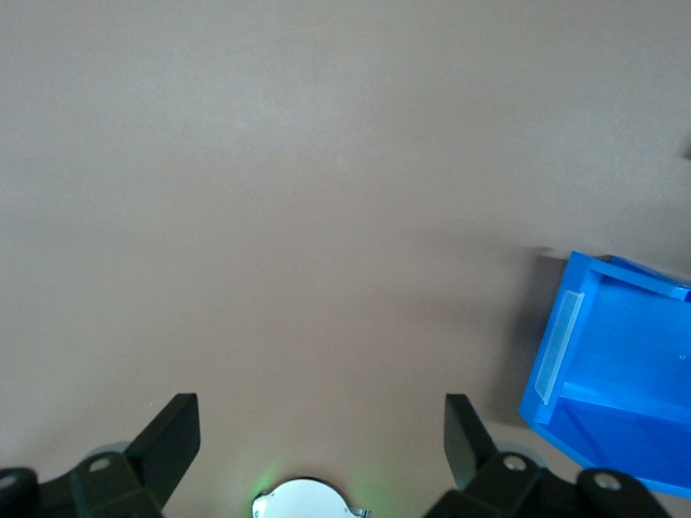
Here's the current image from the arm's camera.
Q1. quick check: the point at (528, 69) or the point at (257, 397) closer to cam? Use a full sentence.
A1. Weighing the point at (528, 69) against the point at (257, 397) for camera distance, the nearer is the point at (528, 69).

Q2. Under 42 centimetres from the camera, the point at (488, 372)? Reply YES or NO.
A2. NO

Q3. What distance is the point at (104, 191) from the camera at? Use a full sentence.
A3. Seen from the camera, the point at (104, 191) lies at a depth of 61.6 centimetres.

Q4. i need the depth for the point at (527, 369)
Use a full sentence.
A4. The point at (527, 369) is at a depth of 61.3 centimetres.

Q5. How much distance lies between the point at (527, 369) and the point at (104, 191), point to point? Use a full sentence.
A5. Measured in 3D, the distance from the point at (527, 369) to the point at (104, 191) is 67.9 centimetres.

